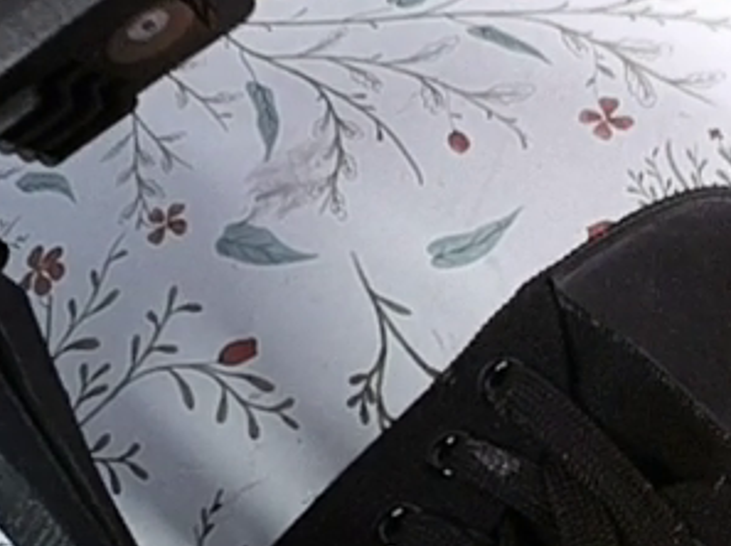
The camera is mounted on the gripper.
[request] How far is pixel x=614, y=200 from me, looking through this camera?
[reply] Looks like 21.2 cm.
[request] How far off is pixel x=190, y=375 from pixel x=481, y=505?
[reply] Roughly 10.8 cm in a straight line.
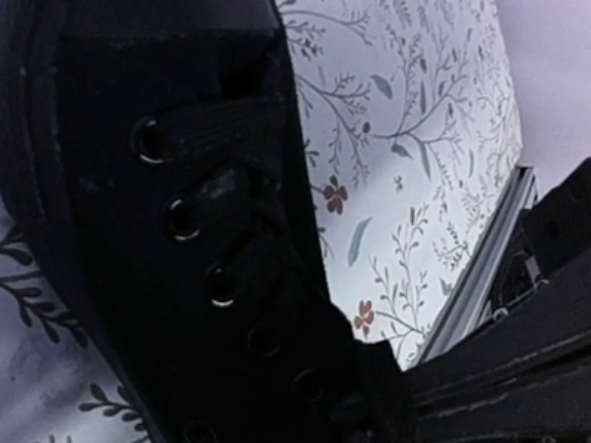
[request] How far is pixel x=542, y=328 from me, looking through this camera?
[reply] Looks like 9.7 cm.
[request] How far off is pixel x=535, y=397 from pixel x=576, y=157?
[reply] Roughly 65.2 cm in a straight line.
